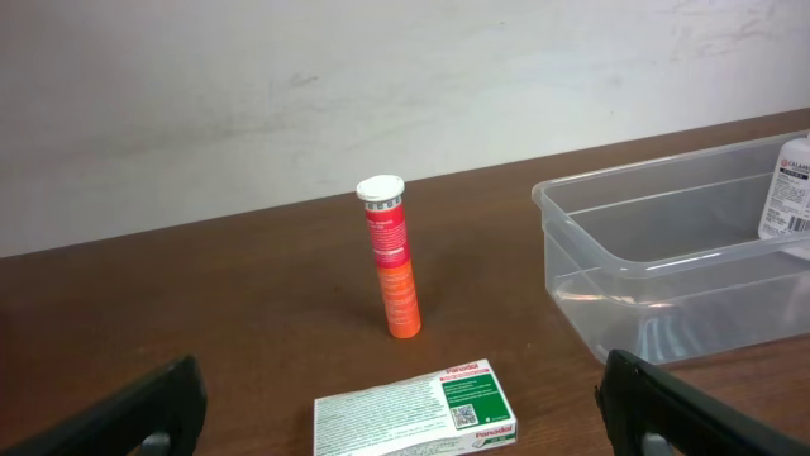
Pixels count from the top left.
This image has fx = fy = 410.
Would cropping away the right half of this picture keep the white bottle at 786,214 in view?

no

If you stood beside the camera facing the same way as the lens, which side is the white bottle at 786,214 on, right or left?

right

